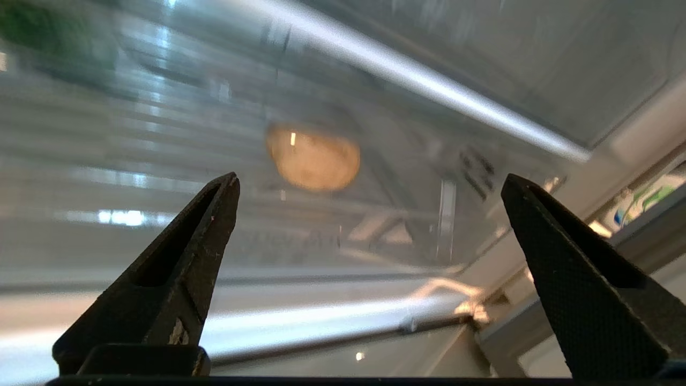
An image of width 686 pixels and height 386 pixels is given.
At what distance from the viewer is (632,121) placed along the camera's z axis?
219 millimetres

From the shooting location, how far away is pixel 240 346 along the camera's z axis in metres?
0.244

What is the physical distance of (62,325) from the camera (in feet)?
0.556

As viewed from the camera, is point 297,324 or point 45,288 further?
point 297,324

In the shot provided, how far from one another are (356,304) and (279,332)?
0.065 metres

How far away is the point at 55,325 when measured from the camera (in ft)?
0.550

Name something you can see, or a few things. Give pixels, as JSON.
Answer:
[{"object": "potato", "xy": [314, 158]}, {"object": "bell pepper", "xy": [49, 32]}]

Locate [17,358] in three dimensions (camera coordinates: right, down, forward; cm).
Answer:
(-15.6, 8.1, 16.7)

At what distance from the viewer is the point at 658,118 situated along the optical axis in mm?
219

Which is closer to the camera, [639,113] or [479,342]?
[639,113]

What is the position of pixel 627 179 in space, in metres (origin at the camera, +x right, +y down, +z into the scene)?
(0.207, -0.009, 0.251)

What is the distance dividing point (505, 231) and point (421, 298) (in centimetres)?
9.8

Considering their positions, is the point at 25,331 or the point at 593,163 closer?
the point at 25,331

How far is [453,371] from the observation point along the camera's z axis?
345 millimetres

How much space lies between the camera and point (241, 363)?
0.242 meters

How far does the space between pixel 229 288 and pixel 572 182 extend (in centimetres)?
24.8

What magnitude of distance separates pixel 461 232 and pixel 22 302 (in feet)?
0.902

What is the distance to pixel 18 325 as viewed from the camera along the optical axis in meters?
0.160
